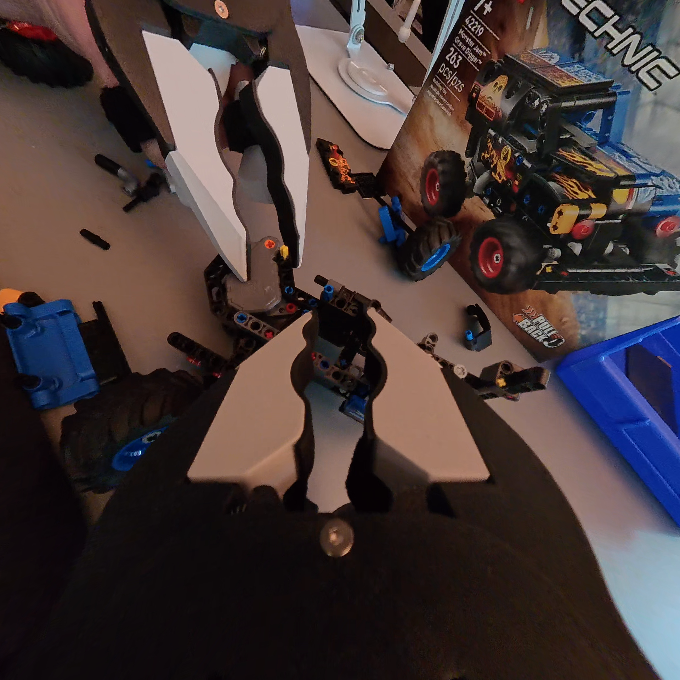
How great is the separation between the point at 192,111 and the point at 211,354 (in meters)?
0.109

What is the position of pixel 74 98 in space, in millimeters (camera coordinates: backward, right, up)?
(-215, -200, 182)

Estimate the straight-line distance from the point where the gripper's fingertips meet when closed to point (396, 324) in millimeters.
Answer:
101

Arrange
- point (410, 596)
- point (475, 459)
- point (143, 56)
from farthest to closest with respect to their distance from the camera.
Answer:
point (143, 56) → point (475, 459) → point (410, 596)

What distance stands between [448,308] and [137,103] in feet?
0.826

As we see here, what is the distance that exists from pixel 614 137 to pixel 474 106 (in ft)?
0.315

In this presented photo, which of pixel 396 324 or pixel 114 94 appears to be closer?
pixel 114 94

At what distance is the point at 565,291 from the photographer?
0.783ft

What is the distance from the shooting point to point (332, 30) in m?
0.414

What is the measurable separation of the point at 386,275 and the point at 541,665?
24.6 cm

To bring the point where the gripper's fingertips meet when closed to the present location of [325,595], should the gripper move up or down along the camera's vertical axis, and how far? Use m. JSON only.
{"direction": "down", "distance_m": 0.053}

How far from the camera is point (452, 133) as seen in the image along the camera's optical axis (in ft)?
0.785

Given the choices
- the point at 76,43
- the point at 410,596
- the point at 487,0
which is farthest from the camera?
the point at 487,0

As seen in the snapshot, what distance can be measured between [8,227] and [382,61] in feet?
1.689

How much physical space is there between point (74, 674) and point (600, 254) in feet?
1.002

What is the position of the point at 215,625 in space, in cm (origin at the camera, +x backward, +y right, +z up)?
(-4.0, -1.7, -4.0)

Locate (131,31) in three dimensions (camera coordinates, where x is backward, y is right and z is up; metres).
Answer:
(-0.109, -0.079, 0.117)

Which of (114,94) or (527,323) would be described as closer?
(114,94)

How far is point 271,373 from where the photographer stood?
0.300 ft

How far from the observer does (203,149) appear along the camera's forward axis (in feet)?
0.427

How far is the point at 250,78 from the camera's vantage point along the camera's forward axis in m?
0.156

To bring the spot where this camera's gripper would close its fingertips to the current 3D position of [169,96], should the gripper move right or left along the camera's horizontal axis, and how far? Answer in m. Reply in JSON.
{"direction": "left", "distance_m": 0.072}

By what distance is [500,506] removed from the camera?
0.190ft

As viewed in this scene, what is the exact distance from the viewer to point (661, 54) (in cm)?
15.3

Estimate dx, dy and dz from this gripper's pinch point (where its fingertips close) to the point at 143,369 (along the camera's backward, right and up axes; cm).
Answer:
(-0.9, -11.1, -3.2)

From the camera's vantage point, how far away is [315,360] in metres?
0.141

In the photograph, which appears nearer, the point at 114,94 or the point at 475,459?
the point at 475,459
